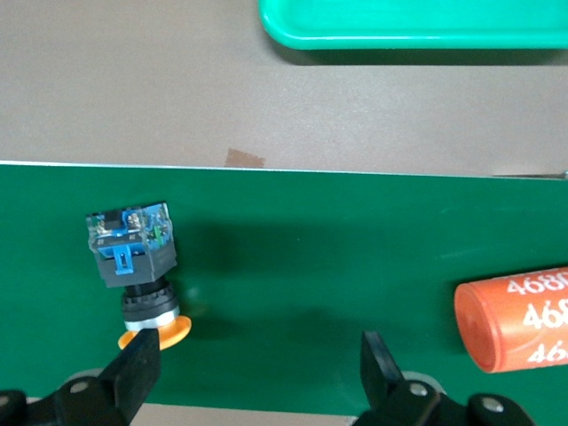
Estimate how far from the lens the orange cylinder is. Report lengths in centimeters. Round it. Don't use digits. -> Seventeen centimetres.
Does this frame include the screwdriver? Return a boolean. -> False
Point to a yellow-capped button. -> x=133, y=253
